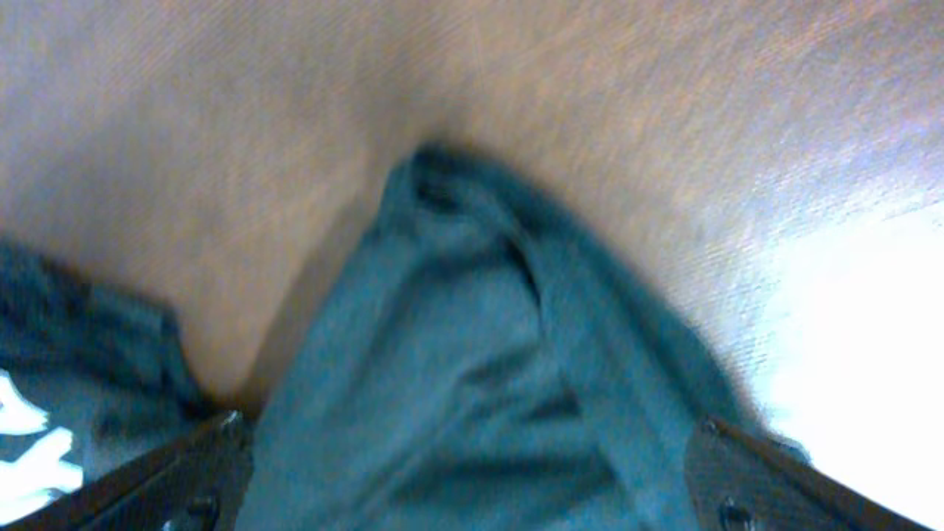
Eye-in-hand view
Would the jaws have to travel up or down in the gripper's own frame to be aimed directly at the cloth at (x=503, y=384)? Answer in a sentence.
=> Move the gripper down.
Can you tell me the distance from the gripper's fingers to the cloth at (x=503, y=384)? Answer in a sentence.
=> It's 13.3 centimeters.
